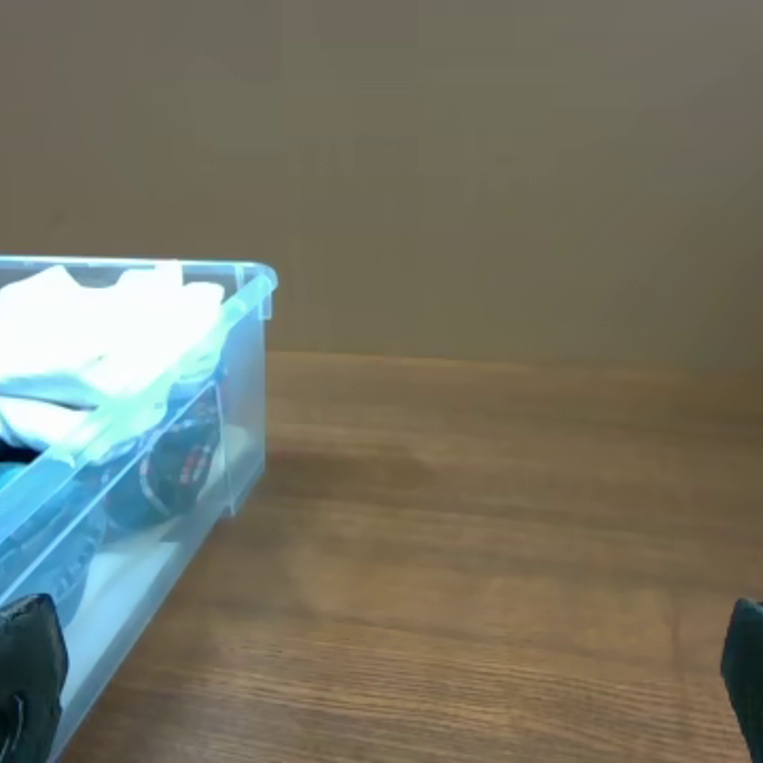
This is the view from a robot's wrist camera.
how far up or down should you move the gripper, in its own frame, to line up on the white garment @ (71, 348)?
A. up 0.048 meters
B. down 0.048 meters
B. down 0.048 meters

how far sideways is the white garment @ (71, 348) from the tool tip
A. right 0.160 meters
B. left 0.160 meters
B. left 0.160 meters

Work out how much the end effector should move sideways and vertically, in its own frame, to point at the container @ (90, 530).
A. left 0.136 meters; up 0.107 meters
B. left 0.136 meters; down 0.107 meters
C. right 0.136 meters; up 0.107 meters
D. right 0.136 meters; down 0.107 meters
B. left 0.136 meters; down 0.107 meters

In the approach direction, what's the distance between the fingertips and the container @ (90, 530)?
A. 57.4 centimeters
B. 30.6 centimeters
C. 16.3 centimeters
C. 16.3 centimeters

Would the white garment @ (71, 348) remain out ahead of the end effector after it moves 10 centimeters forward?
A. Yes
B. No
A. Yes

